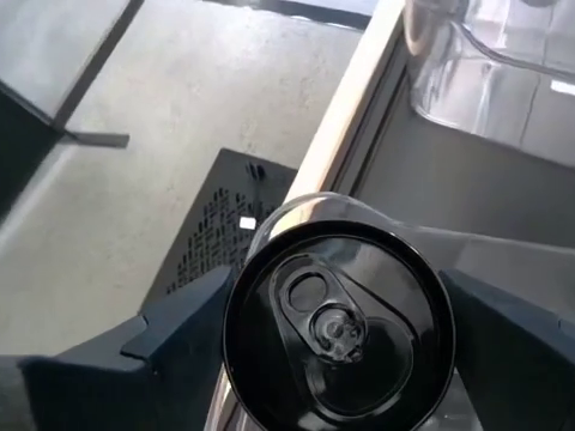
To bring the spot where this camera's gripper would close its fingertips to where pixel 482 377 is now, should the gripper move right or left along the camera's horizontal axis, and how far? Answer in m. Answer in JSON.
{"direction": "right", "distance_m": 0.028}

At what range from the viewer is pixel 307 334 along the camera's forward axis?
0.299ft

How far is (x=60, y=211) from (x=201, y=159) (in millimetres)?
535

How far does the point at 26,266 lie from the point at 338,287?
1530mm

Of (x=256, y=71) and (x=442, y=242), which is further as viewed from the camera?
(x=256, y=71)

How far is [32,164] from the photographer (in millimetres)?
1411

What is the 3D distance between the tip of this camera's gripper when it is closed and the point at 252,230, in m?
0.470

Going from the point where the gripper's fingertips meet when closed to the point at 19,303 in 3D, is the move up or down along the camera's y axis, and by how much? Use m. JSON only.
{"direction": "down", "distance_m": 0.268}

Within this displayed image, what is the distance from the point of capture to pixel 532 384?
66 mm

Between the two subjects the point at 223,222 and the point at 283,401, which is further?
the point at 223,222

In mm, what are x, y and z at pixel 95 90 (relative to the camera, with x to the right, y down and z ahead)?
(-759, -495, 1557)

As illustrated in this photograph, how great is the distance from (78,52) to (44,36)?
8.96 inches

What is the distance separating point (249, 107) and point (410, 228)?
1.196 m

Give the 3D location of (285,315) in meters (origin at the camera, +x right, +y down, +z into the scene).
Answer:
(0.000, 0.024, 0.093)

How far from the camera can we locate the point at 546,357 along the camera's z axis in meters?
0.062

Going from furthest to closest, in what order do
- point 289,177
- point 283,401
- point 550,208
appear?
point 289,177 → point 550,208 → point 283,401

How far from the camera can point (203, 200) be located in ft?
2.028

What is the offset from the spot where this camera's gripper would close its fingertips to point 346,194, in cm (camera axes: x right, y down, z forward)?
(2.7, -3.4, 15.7)

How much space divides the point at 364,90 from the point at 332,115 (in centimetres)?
3.0

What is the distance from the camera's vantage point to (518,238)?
0.799 ft

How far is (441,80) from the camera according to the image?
11.27 inches

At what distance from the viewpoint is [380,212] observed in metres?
0.270

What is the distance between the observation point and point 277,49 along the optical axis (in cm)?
144.3

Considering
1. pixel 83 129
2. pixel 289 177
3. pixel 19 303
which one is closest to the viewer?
pixel 289 177

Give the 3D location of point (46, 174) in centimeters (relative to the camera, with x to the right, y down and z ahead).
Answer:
(-88.8, -15.2, 145.4)

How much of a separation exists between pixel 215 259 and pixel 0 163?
1147 millimetres

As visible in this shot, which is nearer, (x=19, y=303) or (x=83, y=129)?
(x=19, y=303)
